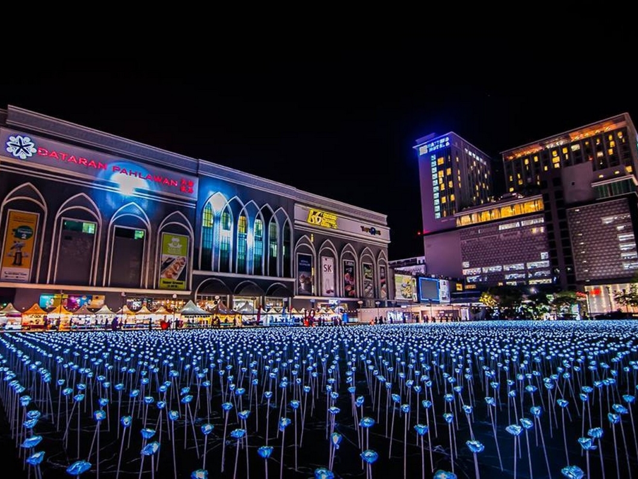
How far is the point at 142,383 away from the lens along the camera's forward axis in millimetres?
6779

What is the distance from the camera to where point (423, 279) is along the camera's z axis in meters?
67.6

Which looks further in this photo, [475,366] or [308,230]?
[308,230]

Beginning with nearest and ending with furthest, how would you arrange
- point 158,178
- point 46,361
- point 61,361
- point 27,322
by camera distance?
point 61,361 < point 46,361 < point 27,322 < point 158,178

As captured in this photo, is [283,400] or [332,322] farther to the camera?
[332,322]

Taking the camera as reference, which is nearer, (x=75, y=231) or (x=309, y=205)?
(x=75, y=231)

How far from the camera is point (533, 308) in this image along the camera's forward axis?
66237 millimetres

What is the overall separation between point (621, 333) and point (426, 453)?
23.8 m

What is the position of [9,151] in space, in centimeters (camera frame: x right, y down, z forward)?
(-3309, -936, 3800)

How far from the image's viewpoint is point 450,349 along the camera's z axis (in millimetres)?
14611

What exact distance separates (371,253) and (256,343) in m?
62.9

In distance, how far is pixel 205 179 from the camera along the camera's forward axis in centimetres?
5456

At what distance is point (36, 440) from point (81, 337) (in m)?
20.6

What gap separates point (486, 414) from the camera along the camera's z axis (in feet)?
23.2

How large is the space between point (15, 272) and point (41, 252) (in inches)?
122

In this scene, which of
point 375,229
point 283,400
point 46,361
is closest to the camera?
point 283,400

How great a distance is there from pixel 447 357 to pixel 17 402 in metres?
13.0

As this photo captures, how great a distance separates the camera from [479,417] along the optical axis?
691 centimetres

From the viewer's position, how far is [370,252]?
77086 millimetres

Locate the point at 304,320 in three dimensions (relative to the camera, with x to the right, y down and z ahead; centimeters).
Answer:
(-198, 1110, 4898)

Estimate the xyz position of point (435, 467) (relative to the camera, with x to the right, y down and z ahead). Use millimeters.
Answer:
(1465, 2868, 4499)

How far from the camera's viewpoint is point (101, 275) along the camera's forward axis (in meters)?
42.7

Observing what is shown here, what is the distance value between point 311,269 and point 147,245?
92.8ft
